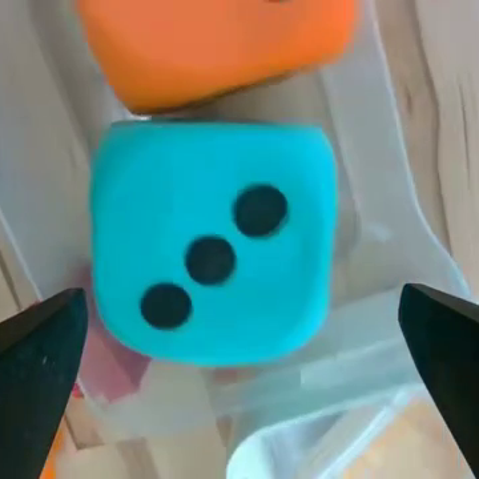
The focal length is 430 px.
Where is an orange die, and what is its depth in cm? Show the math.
Position in the image: (216, 48)
Opposite edges: (95, 56), (338, 56)
Apparent size = 338 - 95 = 243 px
Actual size: about 7.0 cm
Distance from the camera = focal length * actual size / apparent size = 430 * 7.0 / 243 = 12.4 cm
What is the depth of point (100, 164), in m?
0.13
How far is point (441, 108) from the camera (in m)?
0.20
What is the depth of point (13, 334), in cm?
7.8
